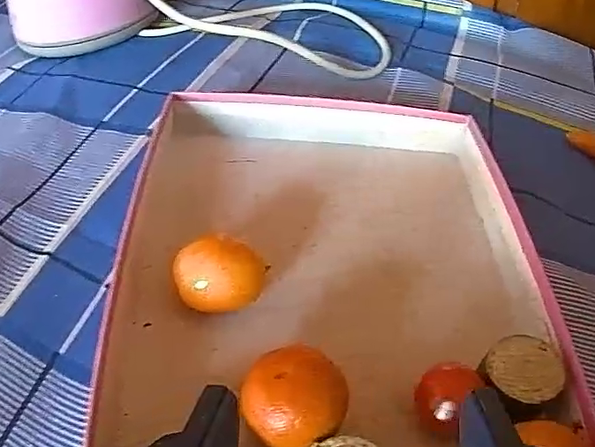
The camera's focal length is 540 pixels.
1. Grasp planning: width of the orange fruit at pixel (295, 395) in meters?
0.037 metres
2. Find the distance between the orange fruit at pixel (295, 395) and the camera. Report lengths in meters.
0.177 metres
3. depth from camera for the tray
Report lengths in meters.
0.290 metres
4. Camera distance of the red fruit at pixel (447, 382) in meters?
0.199 metres
